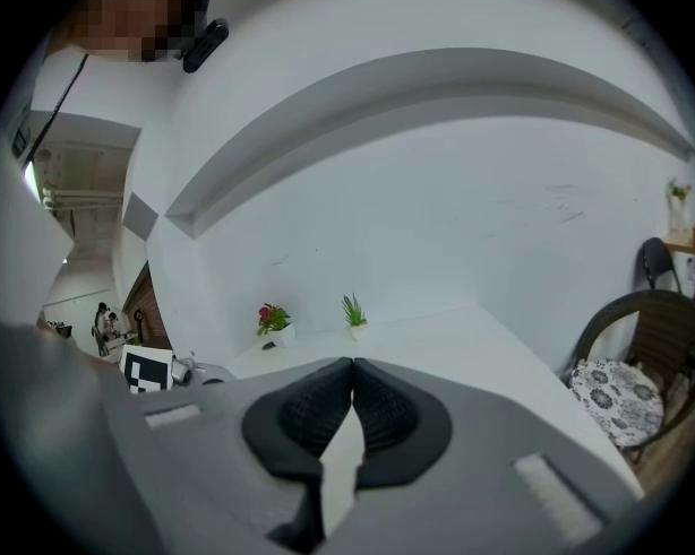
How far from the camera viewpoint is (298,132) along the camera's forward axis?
1.610ft

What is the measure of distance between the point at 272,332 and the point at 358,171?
0.587m

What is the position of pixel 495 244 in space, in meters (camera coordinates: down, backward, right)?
(-0.093, -0.393, 0.425)

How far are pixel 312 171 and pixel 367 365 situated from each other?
59.8 cm

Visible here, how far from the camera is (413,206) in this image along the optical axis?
44.6cm

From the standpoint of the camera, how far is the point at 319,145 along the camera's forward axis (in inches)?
19.25

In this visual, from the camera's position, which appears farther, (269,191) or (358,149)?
(269,191)

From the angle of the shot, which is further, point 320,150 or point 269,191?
point 269,191

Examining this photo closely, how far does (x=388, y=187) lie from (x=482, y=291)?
0.418m

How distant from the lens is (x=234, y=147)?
1.485ft

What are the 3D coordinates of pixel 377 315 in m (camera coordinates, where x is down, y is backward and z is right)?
(0.124, -0.536, 0.096)

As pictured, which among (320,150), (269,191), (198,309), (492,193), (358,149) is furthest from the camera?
(198,309)

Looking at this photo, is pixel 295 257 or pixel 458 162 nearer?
pixel 458 162

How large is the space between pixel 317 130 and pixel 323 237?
1.277ft

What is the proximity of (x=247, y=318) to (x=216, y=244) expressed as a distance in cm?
38.9

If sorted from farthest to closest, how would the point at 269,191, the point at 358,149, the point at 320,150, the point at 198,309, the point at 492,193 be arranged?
the point at 198,309, the point at 269,191, the point at 320,150, the point at 358,149, the point at 492,193

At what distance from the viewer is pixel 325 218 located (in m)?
0.530

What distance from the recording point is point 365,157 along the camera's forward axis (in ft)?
1.502

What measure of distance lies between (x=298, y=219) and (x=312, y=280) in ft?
0.713

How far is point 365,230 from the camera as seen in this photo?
500 mm

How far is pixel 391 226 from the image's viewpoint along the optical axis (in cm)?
47.5

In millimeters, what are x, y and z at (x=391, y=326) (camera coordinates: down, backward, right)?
(148, -497, 131)

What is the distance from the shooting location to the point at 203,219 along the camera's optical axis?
0.729 m
